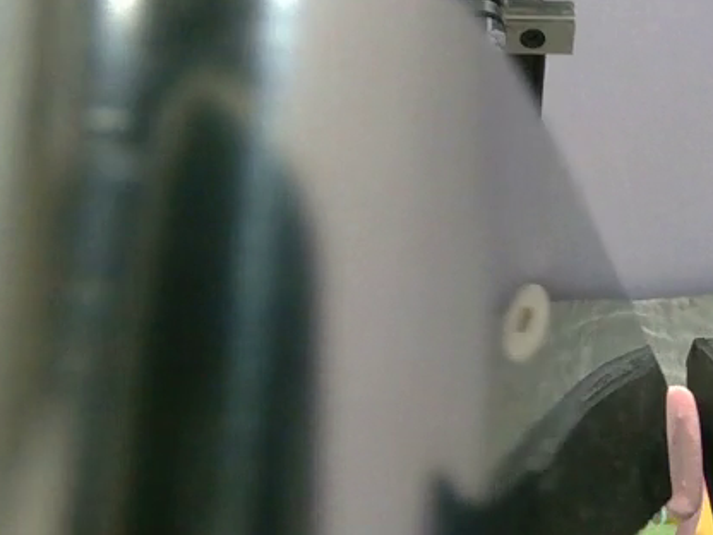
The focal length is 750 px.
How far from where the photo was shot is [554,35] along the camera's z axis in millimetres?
170

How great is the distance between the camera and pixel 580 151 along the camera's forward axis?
66.7 centimetres

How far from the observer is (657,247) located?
0.713 m

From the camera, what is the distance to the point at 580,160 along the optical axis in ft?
2.206

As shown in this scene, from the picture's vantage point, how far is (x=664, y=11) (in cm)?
57.4

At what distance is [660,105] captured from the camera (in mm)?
623

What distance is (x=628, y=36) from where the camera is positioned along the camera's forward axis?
1.947 ft
